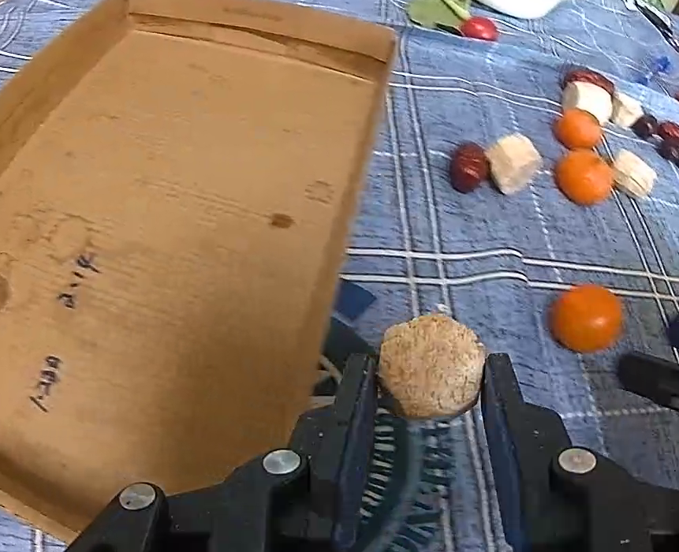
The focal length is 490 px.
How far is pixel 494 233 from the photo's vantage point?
0.805 ft

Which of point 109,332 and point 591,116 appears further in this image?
point 591,116

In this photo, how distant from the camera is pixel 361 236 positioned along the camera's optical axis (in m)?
0.236

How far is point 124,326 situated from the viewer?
0.189m

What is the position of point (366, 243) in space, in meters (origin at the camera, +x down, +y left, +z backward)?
(-0.016, -0.013, -0.234)

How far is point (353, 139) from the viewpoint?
0.888 feet

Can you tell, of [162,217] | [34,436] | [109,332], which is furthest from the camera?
[162,217]

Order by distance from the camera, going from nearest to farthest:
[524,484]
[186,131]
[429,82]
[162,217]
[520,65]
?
[524,484]
[162,217]
[186,131]
[429,82]
[520,65]

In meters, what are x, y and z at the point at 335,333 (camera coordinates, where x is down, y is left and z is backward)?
(0.024, 0.002, -0.207)

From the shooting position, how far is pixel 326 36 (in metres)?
0.287

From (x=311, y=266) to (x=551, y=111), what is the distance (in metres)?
0.230

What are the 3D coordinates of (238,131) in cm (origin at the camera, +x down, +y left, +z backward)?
(-7.9, 5.9, -26.0)

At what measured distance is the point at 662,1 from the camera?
896 mm

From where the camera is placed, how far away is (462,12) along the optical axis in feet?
1.223

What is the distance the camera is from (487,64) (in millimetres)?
346

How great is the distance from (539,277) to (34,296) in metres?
0.248

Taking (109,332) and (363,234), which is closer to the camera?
(109,332)

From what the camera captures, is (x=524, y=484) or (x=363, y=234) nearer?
(x=524, y=484)

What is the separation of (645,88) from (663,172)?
0.339 feet

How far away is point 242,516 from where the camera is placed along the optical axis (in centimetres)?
7.1

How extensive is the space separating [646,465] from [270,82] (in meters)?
0.304

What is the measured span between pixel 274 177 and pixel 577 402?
0.609 ft

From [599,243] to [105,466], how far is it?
10.98 inches
